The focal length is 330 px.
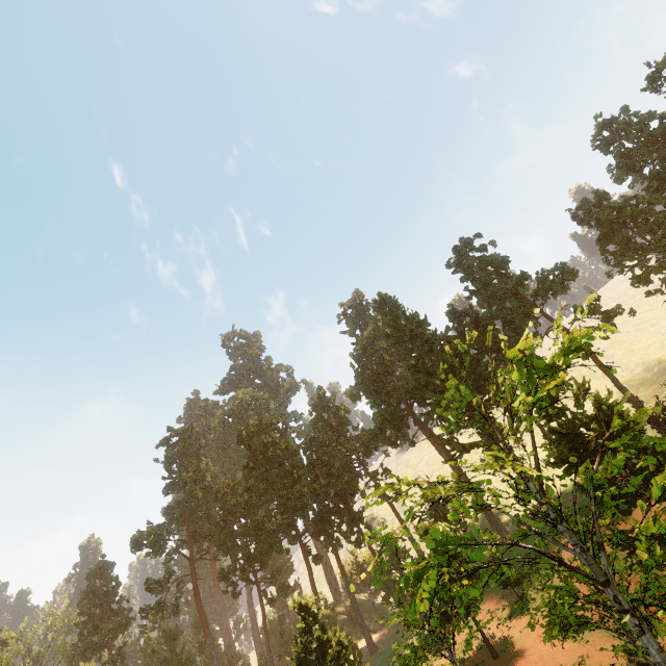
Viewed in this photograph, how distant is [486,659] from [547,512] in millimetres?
20315

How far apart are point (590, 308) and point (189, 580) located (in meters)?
88.7

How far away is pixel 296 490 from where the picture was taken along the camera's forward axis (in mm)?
40188

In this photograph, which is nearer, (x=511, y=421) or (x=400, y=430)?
(x=511, y=421)

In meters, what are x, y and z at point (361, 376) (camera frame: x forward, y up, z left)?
(46.69, -6.05, -4.01)

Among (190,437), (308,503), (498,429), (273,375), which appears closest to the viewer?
(308,503)

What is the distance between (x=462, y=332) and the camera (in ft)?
142

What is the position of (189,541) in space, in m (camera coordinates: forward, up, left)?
(44.78, -28.06, 19.24)

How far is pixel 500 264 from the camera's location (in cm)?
4012

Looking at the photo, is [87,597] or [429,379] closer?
[429,379]

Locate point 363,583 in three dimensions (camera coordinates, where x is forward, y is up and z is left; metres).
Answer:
(49.06, -36.87, -4.52)

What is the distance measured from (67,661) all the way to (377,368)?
56.4 m

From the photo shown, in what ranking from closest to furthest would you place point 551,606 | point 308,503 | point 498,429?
point 551,606, point 308,503, point 498,429

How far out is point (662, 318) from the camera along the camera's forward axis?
60.3 metres

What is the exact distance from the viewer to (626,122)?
3638cm

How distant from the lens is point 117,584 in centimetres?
5044

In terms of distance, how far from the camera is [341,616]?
46844 mm

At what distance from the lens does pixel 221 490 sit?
159ft

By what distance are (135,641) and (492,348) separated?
90.0 metres

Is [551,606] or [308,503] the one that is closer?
[551,606]

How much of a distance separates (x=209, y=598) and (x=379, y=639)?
4793 centimetres

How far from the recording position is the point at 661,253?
103 feet

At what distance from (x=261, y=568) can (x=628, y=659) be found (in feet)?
117
